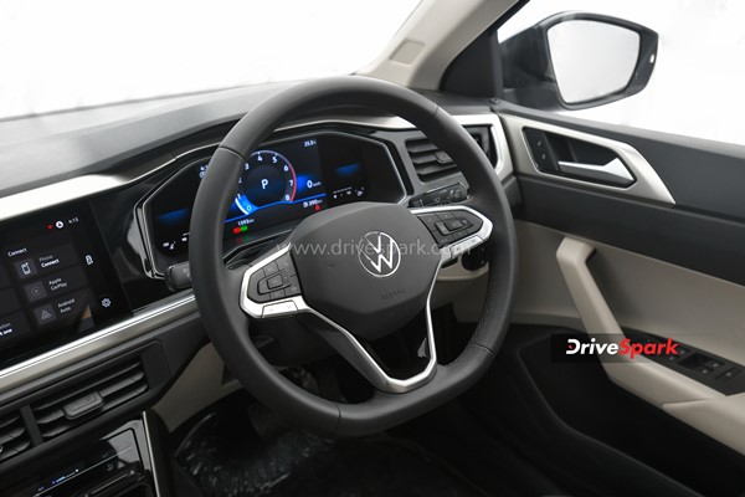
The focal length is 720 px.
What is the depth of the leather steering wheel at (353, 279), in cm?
74.5
